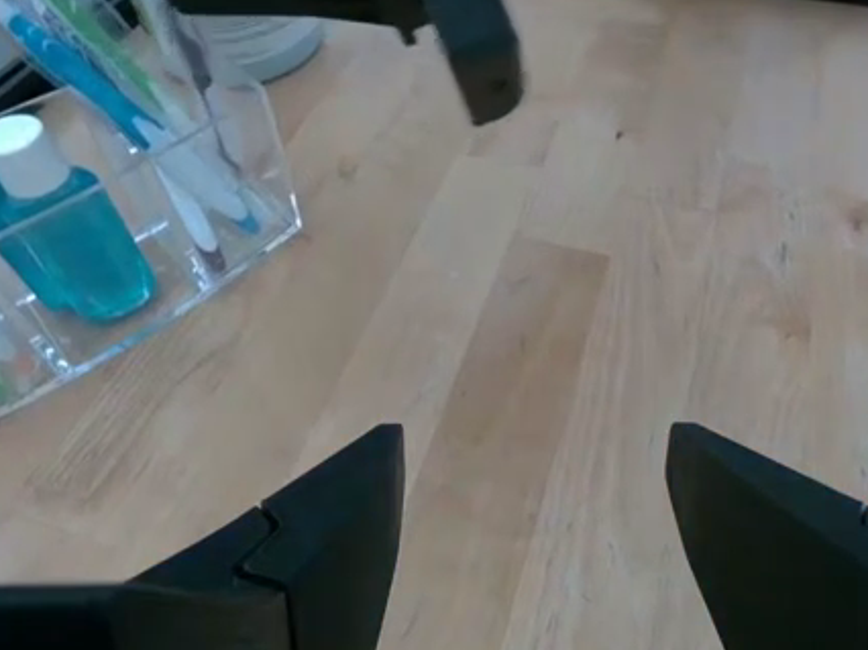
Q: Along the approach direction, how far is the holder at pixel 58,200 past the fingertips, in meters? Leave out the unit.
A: 0.143
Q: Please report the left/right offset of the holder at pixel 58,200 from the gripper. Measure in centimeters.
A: 16.2 to the left
